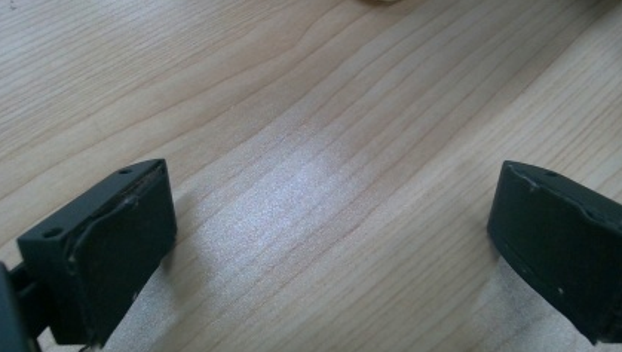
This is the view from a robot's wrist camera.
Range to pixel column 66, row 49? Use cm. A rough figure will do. 12 centimeters
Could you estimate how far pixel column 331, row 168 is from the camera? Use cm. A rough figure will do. 11 centimeters
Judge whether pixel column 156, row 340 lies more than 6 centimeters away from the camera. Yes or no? yes
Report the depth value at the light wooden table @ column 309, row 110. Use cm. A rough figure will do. 11 centimeters
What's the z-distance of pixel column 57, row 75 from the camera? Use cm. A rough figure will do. 12 centimeters
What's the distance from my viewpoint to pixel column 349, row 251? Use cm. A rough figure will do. 10 centimeters
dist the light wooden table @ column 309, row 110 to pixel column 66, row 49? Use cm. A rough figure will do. 10 centimeters
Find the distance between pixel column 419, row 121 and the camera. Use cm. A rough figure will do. 11 centimeters
